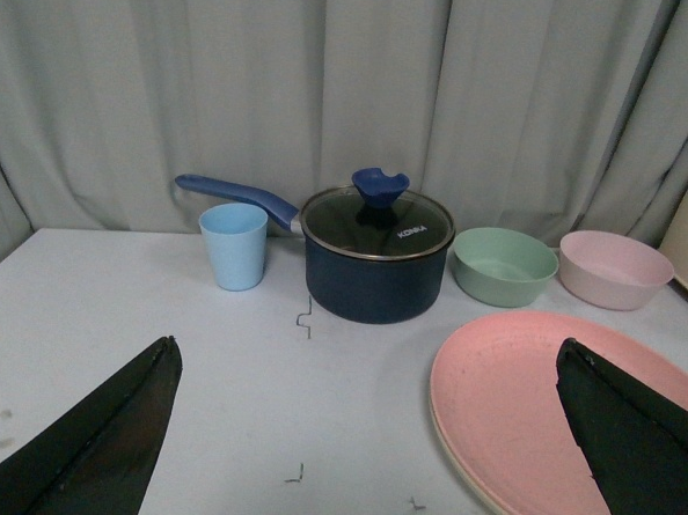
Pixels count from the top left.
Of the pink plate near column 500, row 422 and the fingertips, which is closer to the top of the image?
The fingertips.
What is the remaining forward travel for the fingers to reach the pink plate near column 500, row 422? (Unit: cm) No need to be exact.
18 centimetres.
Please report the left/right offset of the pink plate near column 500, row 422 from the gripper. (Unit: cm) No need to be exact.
Right by 14 centimetres.
